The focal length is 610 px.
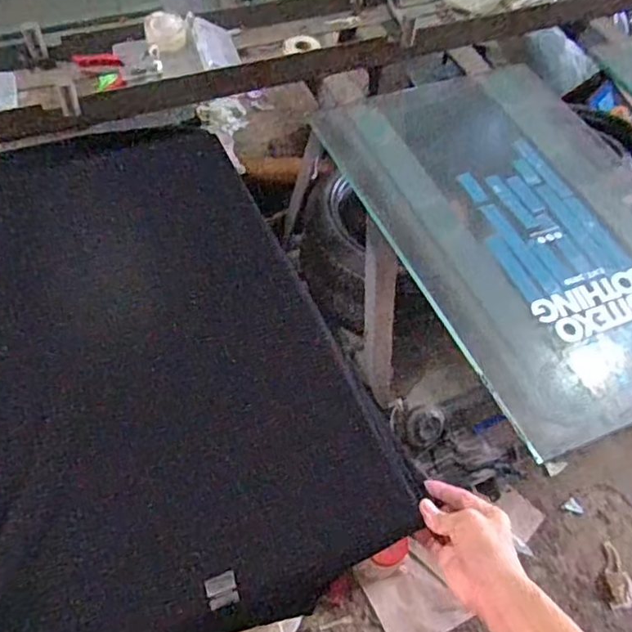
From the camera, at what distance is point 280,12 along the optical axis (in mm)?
1172

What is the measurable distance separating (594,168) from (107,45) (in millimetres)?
774

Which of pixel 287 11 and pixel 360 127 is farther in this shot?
pixel 287 11

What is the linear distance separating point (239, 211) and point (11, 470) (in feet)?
1.351

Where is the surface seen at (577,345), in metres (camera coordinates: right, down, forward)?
(0.306, 0.036, 0.722)

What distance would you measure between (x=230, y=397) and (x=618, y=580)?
1.252m

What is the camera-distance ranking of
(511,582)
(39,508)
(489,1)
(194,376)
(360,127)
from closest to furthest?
(511,582) → (39,508) → (194,376) → (360,127) → (489,1)

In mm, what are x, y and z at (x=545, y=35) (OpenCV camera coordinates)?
(579, -706, 1598)

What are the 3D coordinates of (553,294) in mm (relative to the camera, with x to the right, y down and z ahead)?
(300, -26, 782)

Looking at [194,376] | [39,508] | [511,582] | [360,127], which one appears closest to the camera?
[511,582]

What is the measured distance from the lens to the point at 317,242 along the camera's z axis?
156.8cm

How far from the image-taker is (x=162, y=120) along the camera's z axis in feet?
3.061

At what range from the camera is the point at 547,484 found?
1568 millimetres

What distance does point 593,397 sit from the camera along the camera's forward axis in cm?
69.2

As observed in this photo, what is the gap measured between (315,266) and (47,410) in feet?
3.306

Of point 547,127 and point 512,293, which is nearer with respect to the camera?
point 512,293

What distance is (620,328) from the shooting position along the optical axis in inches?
29.74

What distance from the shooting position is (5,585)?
54.5 centimetres

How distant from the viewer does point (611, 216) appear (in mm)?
869

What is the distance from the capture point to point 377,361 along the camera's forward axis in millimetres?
1481

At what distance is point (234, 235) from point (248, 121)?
1797mm

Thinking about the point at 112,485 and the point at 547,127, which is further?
the point at 547,127

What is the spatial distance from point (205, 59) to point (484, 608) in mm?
853
